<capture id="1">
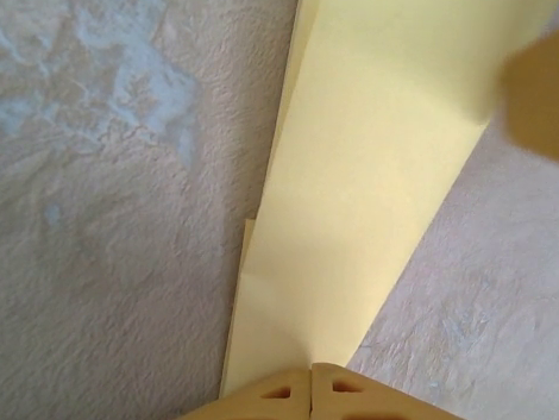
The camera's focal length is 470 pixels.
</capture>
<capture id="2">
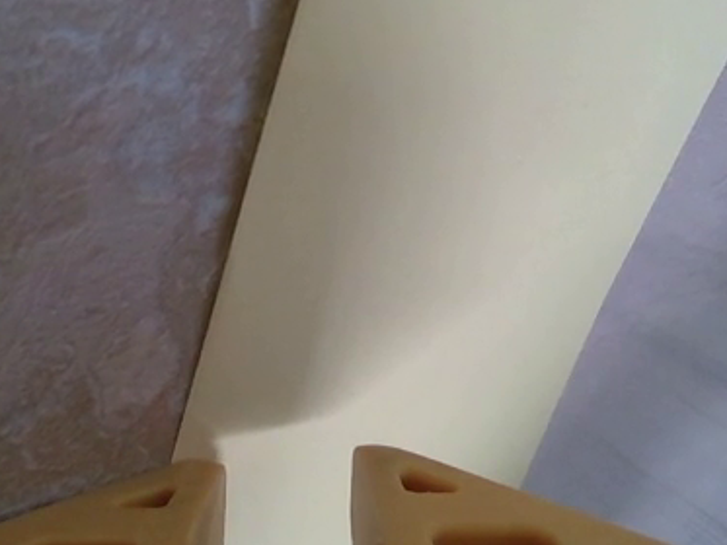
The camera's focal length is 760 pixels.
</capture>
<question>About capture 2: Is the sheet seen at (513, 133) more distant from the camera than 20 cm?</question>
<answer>No</answer>
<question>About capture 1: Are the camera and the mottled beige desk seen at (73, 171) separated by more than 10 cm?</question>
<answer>No</answer>
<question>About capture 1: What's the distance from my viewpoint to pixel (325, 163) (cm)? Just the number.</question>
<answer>8.5</answer>
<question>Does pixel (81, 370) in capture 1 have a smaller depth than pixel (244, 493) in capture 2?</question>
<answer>Yes</answer>
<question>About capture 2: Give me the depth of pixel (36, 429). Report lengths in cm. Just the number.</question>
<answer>7.0</answer>
